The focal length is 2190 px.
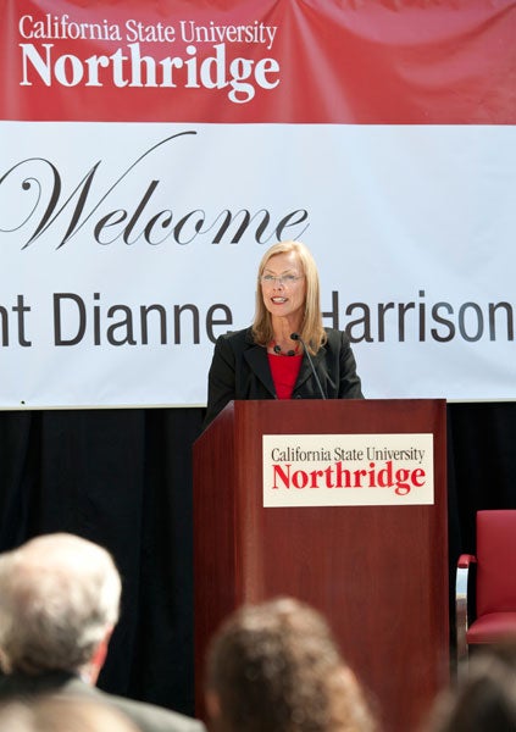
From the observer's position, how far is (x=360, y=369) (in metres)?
8.80

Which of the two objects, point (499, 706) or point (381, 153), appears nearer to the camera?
point (499, 706)

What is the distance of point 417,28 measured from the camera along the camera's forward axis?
916 cm

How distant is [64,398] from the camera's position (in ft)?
28.4

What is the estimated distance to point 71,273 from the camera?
8.64 meters

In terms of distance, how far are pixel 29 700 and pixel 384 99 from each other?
6.65 metres

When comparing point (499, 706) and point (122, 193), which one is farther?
point (122, 193)

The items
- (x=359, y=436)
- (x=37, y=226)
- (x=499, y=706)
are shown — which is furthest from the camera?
(x=37, y=226)

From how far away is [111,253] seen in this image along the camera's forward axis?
28.5ft

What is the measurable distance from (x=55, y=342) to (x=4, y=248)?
1.38ft

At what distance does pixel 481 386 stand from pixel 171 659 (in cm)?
172

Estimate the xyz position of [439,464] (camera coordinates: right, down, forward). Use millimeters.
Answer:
(452, 244, 5432)

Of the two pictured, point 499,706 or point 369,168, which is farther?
point 369,168

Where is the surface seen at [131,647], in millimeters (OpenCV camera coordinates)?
(-524, 1162, 9034)

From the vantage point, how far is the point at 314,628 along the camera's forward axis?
2.39 m

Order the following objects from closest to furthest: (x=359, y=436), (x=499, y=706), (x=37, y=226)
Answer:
(x=499, y=706), (x=359, y=436), (x=37, y=226)

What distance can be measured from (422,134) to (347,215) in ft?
1.59

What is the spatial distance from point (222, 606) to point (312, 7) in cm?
398

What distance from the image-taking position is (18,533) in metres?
8.97

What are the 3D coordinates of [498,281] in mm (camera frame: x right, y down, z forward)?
(990, -349, 9003)

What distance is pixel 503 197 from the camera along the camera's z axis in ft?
29.7

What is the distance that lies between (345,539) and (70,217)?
360 centimetres

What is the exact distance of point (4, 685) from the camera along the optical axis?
285 centimetres
